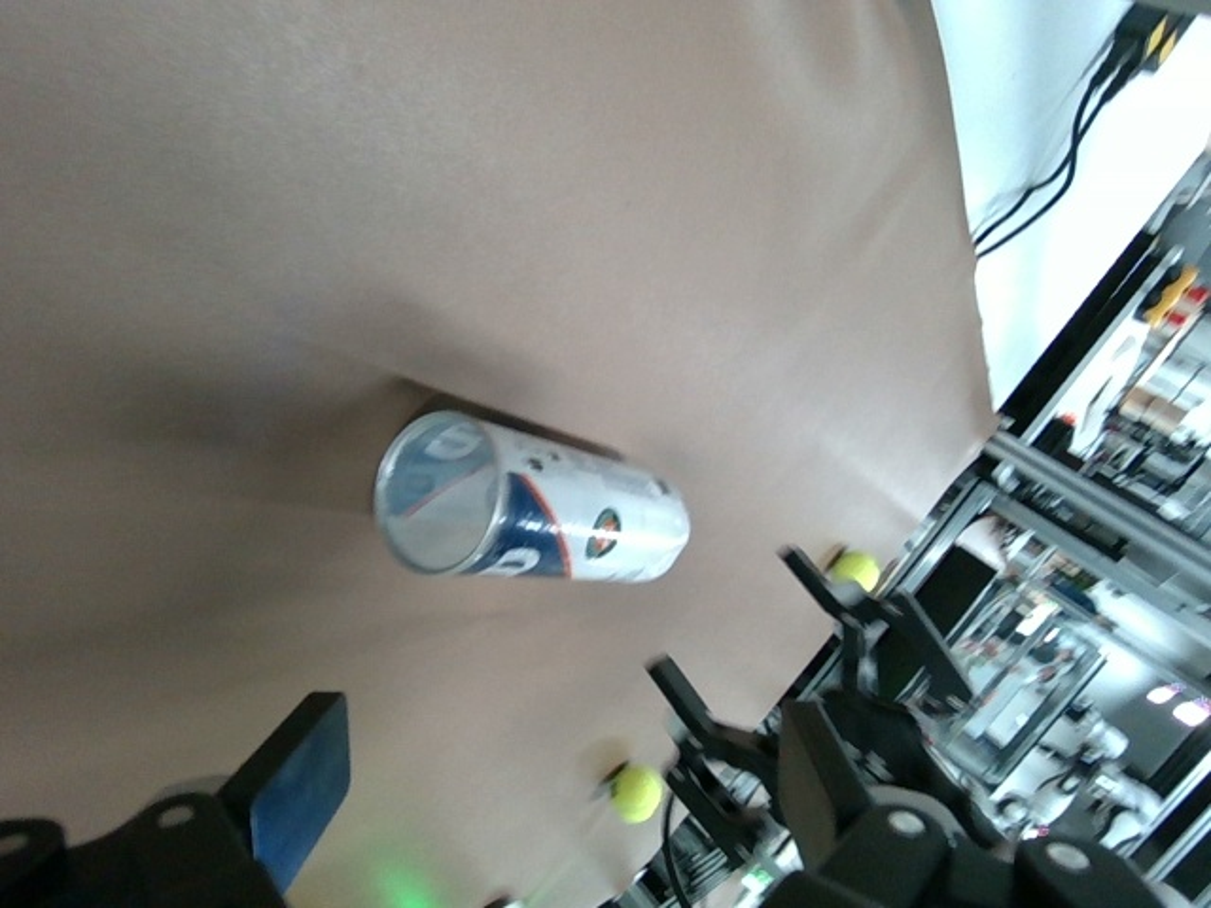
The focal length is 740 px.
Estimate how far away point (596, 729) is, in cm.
79.6
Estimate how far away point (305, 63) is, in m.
0.230
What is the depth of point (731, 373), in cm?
54.9
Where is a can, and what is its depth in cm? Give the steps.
Position in the image: (602, 528)
Opposite edges: (529, 574), (535, 436)
Span in the image = √((535 − 529)² + (574 − 436)²) = 138 px
Real span ≈ 6.9 cm
Distance from the camera = focal length × real span / span in the image = 740 × 6.9 / 138 = 37.0 cm
